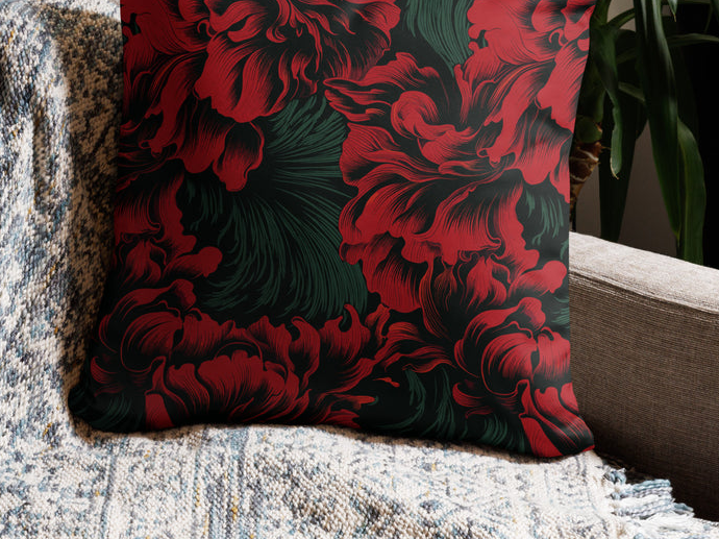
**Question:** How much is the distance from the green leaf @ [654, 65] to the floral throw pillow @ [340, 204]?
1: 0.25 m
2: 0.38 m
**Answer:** 2

